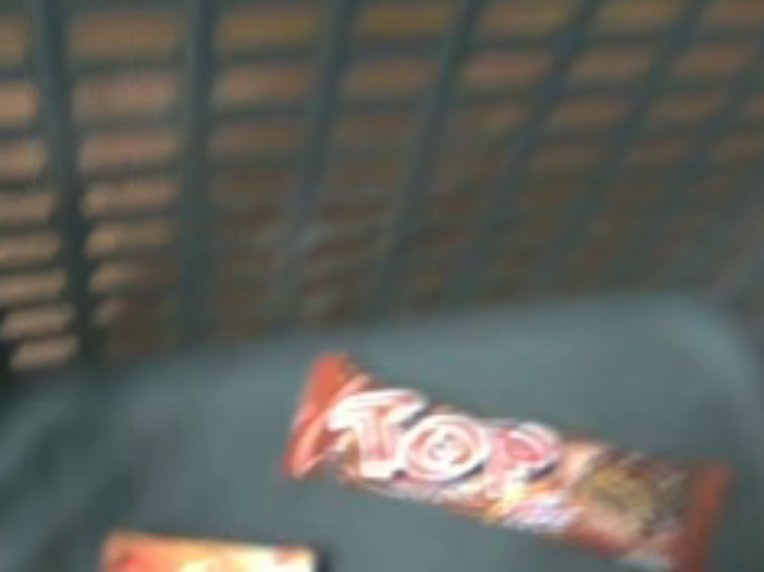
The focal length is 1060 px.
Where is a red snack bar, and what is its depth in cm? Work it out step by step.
Pixel: (625, 504)
Endpoints: (297, 409), (713, 522)
Size in the image = sqrt((713 - 297)^2 + (522 - 409)^2) = 431 px
Actual size: about 17.9 cm
Depth = focal length * actual size / size in the image = 1060 * 17.9 / 431 = 44.0 cm
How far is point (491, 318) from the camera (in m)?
0.460
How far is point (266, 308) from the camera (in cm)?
40.1
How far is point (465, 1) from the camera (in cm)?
28.0
